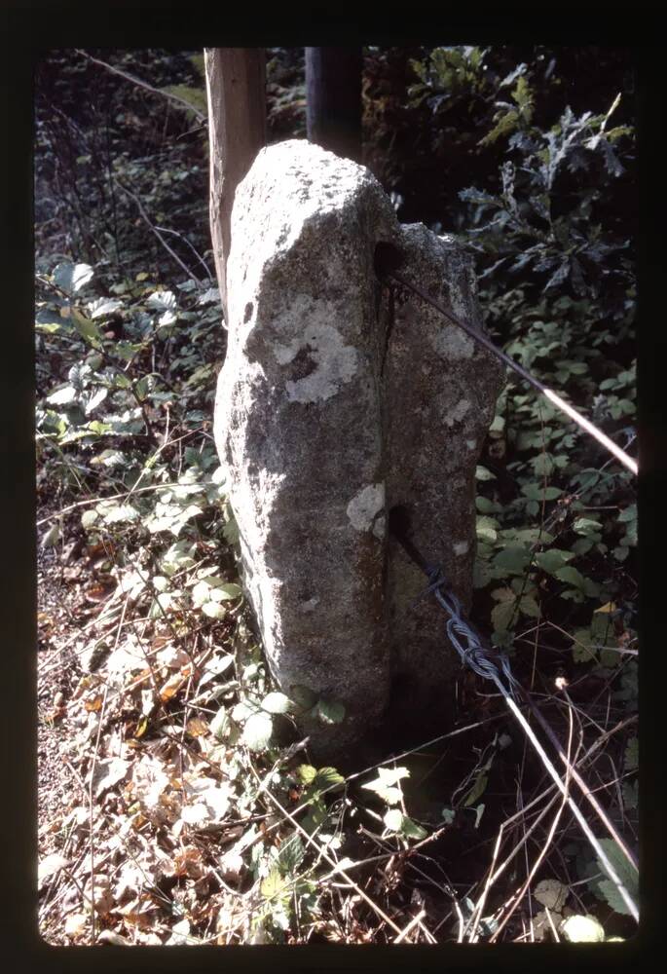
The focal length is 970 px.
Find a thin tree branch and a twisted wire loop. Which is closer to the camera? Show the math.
Thin tree branch: at (144, 85), depth ~ 215.5 cm
Twisted wire loop: at (470, 638), depth ~ 122.9 cm
Comparison: 122.9 < 215.5
Answer: twisted wire loop
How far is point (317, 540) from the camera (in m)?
1.289
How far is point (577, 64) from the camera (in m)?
2.206
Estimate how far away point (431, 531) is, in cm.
141.3
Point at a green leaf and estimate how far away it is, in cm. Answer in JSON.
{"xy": [621, 875], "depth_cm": 120.0}
